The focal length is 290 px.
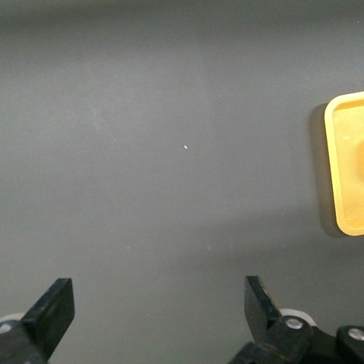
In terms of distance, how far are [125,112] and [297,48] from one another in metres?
0.343

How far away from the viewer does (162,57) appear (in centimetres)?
54.4

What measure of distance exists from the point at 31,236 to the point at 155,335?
12.56 inches

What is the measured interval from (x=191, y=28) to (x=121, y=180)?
1.018ft

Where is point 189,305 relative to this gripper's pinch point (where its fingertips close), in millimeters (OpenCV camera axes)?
(27, 186, 425)

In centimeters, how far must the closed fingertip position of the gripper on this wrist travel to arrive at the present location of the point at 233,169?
42.7

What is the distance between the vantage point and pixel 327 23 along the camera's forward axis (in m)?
0.548

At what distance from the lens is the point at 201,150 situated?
0.562 metres

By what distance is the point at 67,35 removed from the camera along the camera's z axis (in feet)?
1.758

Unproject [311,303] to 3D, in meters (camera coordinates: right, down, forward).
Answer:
(0.263, 0.248, 0.595)

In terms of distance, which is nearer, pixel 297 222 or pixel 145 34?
pixel 145 34

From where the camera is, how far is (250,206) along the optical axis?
0.574 meters

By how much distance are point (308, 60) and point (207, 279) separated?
46.3cm

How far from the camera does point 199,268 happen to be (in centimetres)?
58.2

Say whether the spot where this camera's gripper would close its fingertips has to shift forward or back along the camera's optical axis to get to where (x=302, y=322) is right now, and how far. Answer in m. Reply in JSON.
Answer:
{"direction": "back", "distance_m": 0.059}

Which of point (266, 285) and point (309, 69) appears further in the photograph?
point (266, 285)

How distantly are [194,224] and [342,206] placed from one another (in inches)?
11.08

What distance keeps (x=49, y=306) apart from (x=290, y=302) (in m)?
0.580

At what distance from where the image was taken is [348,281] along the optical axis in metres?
0.593

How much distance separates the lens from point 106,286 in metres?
0.580

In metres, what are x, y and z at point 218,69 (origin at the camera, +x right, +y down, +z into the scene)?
(0.067, -0.210, 0.549)

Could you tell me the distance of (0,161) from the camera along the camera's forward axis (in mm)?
553

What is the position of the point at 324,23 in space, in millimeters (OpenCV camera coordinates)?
(265, -293, 547)

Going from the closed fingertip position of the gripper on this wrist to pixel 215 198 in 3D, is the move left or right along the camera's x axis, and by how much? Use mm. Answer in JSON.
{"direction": "right", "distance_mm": 76}
